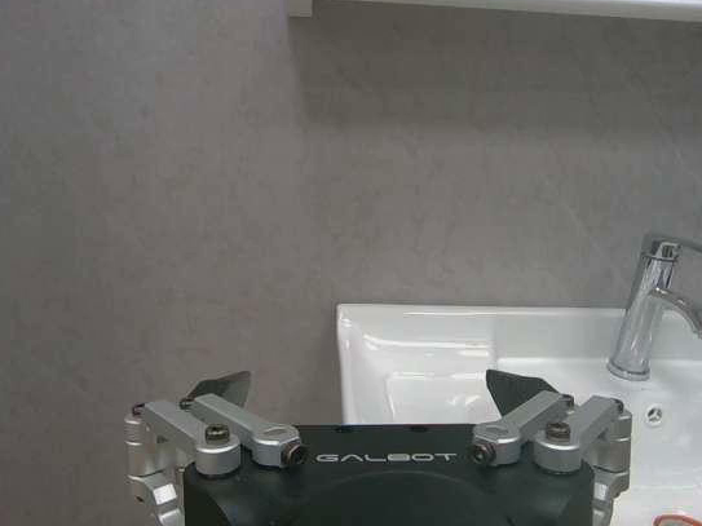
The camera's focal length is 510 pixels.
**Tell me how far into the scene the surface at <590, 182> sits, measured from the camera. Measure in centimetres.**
Approximately 67.5 centimetres.

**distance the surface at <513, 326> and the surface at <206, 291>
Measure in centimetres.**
The distance is about 41.8 centimetres.

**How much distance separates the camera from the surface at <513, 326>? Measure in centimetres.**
I'd estimate 68.9 centimetres.

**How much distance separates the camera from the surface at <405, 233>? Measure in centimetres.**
It's about 67.7 centimetres away.

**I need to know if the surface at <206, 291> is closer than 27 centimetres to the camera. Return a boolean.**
false

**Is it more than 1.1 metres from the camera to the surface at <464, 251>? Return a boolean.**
false

